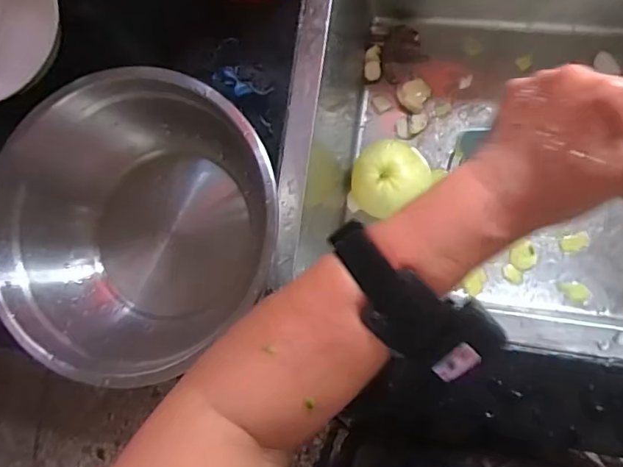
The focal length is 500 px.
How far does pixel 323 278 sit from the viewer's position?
0.849 ft

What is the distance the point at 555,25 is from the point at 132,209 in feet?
1.764

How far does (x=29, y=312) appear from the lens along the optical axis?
0.407 m

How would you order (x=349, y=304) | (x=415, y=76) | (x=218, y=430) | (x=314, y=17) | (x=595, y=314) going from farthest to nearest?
1. (x=415, y=76)
2. (x=595, y=314)
3. (x=314, y=17)
4. (x=349, y=304)
5. (x=218, y=430)

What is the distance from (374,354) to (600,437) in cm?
23.7

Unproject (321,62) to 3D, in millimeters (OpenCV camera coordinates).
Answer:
(11, -153, 455)

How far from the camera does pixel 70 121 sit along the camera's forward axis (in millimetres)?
407

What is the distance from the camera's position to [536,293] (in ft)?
1.909

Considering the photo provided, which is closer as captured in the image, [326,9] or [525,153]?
[525,153]

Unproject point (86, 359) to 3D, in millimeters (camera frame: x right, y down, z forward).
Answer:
(-170, 96, 393)

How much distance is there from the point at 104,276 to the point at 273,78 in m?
0.231

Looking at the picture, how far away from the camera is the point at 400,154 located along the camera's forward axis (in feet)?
1.863

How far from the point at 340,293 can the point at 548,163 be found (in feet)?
0.391

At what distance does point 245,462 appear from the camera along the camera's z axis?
22.1 cm

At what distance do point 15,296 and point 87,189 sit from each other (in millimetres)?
103

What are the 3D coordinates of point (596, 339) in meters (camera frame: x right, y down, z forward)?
(0.221, 0.082, 0.375)

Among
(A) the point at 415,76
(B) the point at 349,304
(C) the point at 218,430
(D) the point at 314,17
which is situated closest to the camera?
(C) the point at 218,430

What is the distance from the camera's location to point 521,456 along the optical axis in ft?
1.504

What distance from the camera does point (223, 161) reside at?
451 millimetres

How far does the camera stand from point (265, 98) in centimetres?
45.6

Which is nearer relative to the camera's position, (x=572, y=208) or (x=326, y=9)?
(x=572, y=208)

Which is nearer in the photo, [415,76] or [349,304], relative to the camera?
[349,304]
